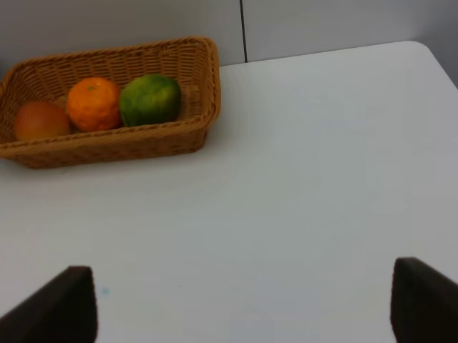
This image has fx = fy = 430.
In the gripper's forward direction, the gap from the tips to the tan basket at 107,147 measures 38 centimetres.
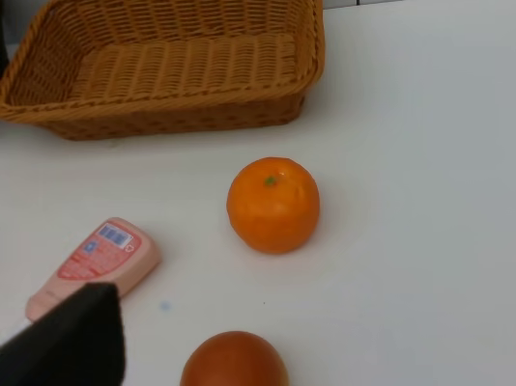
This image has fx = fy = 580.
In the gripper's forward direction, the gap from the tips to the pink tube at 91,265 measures 26 centimetres.
